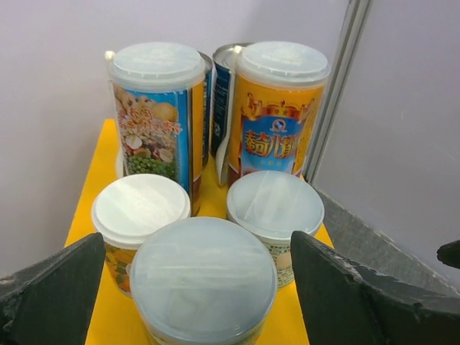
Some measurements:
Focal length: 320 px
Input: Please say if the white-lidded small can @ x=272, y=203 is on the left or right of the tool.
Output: right
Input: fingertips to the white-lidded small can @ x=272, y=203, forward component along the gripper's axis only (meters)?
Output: 0.057 meters
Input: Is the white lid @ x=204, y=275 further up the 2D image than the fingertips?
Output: no
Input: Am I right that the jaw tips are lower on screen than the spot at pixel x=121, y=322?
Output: no
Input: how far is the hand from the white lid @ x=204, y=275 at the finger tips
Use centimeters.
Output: 2.2 centimeters
